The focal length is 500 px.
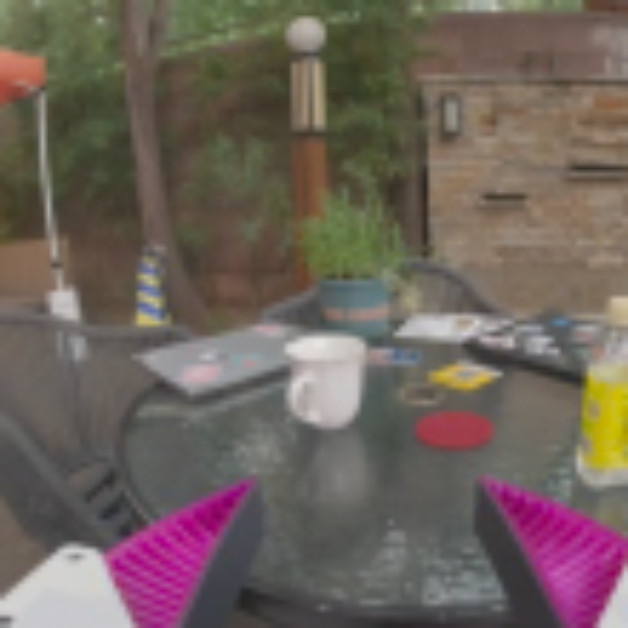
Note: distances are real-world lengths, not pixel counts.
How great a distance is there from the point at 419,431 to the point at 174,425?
0.31 meters

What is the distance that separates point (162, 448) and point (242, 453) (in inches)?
3.94

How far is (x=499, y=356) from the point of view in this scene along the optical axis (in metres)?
0.75

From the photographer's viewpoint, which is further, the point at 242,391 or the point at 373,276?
the point at 373,276

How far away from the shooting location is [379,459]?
0.51m

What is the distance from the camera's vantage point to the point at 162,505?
17.67 inches

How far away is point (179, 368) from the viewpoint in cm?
77.1

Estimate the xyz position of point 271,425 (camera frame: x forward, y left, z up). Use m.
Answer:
(0.612, 0.055, -0.139)

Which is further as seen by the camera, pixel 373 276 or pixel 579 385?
pixel 373 276

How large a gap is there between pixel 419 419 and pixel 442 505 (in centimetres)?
18.2

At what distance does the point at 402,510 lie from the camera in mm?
419

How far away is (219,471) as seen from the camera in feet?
1.67

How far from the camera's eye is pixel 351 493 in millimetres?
455

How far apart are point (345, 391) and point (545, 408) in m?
0.26

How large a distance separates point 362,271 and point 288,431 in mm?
418

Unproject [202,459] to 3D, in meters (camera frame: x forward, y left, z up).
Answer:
(0.536, 0.127, -0.163)

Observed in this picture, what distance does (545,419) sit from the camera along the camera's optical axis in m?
0.55

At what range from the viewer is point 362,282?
3.029 feet

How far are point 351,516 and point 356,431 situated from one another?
171 millimetres

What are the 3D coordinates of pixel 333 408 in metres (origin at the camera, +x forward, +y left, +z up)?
(0.574, -0.022, -0.110)
